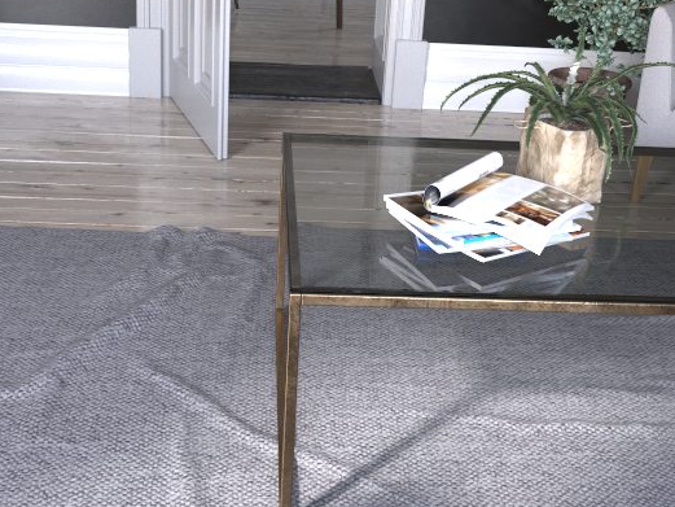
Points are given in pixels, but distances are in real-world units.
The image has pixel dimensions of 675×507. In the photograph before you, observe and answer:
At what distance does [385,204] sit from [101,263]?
1.33 metres

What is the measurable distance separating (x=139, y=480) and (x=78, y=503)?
6.0 inches

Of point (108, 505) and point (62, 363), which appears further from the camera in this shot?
point (62, 363)

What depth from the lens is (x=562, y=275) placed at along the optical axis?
2.37m

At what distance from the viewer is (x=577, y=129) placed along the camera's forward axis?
9.08 feet

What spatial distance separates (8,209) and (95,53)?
66.4 inches

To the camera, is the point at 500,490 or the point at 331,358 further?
the point at 331,358

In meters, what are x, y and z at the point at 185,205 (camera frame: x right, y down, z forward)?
(-0.56, -0.18, 4.28)

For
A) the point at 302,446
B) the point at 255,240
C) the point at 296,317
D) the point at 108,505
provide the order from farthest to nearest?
the point at 255,240
the point at 302,446
the point at 108,505
the point at 296,317

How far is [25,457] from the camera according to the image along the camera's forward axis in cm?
264

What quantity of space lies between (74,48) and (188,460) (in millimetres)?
3430

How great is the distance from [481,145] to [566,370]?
670 millimetres

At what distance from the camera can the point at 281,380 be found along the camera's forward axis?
9.83 feet

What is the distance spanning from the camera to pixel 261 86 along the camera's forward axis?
5937 millimetres

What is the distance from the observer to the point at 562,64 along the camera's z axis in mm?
5771

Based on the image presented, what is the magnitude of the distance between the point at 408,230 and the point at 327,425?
59 centimetres

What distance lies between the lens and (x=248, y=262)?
377cm

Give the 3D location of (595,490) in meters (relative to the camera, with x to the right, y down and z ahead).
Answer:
(0.60, 0.55, 2.64)

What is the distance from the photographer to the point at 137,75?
5644 millimetres

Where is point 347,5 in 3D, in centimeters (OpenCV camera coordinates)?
(8, -181, 843)

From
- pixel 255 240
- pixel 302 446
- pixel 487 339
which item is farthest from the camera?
pixel 255 240

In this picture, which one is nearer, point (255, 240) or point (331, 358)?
point (331, 358)

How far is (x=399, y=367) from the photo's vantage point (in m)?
3.16
